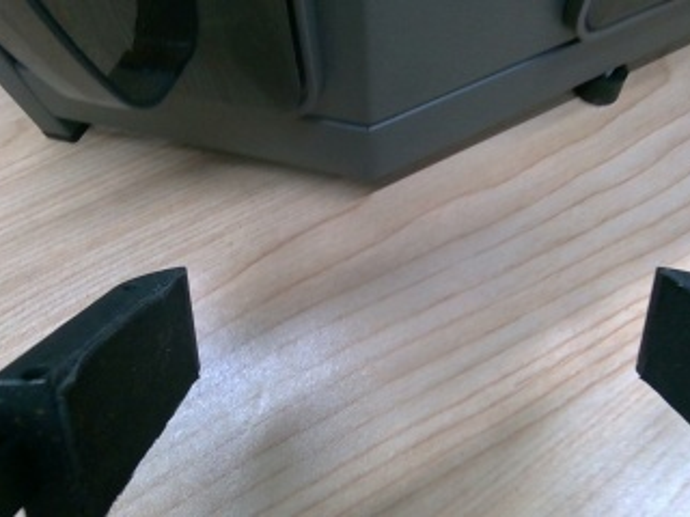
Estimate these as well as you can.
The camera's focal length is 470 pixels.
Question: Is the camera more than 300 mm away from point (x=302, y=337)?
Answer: No

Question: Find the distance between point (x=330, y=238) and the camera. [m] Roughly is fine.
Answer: It's about 0.16 m away.

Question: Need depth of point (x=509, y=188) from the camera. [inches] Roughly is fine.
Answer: The camera is 7 in from point (x=509, y=188).

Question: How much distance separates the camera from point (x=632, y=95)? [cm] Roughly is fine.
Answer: Estimated at 19 cm.

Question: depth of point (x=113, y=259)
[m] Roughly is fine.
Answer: The camera is 0.17 m from point (x=113, y=259).

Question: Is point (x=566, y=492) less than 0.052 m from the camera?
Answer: No

